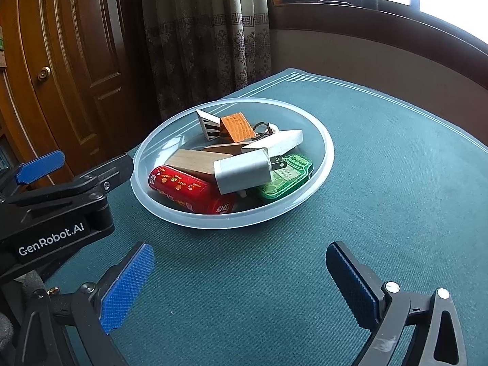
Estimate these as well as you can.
1. How far apart, point to point, are the green case seen at <293, 176> and the green table cloth seen at <244, 305>?
[A] 4.4 inches [B] 3.1 inches
A
2. Grasp planning: width of the red can?
[A] 1.1 inches [B] 0.6 inches
A
3. I'd like to know the distance between the red can seen at <198, 196> and the white block seen at <280, 142>.
[A] 3.9 inches [B] 2.6 inches
A
